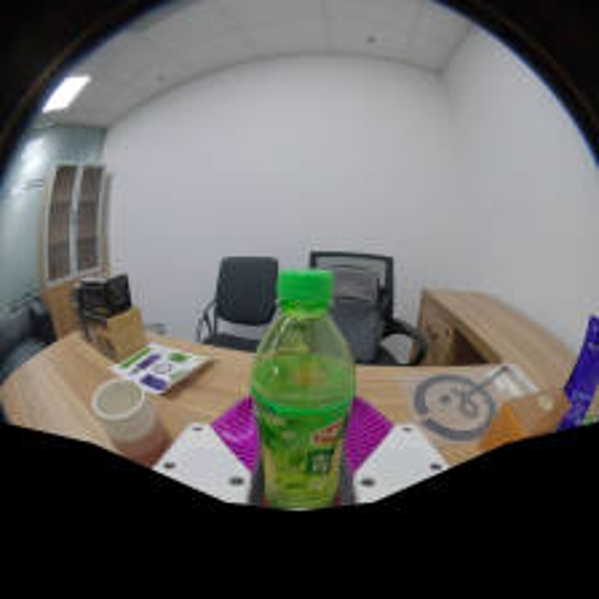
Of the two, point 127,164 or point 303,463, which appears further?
point 127,164

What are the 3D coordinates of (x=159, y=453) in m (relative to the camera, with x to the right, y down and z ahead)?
(-0.153, 0.167, 0.171)

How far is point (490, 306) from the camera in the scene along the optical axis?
793 mm

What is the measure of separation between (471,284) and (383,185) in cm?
84.1

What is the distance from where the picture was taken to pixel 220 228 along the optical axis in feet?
4.855

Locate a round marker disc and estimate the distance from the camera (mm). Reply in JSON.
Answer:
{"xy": [455, 407], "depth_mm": 267}

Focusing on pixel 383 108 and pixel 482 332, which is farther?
pixel 383 108

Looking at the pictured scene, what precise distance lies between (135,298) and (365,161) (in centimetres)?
217.5

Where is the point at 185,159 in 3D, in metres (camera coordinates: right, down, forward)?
(-0.879, -1.062, 1.384)

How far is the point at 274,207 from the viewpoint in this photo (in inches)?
54.79

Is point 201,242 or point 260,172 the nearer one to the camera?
point 260,172

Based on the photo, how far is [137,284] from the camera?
67.80 inches

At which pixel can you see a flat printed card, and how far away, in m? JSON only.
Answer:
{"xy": [161, 367], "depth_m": 0.361}

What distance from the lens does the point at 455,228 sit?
1.225 meters

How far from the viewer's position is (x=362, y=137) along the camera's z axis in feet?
3.885

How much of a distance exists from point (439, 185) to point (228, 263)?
4.689ft

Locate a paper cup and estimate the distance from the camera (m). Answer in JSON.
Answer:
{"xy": [124, 415], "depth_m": 0.146}

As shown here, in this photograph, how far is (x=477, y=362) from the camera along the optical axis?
25.53 inches

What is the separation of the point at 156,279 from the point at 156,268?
0.090 meters

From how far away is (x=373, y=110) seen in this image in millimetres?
1112

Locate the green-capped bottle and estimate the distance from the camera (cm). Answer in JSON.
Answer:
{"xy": [303, 389], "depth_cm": 9.0}
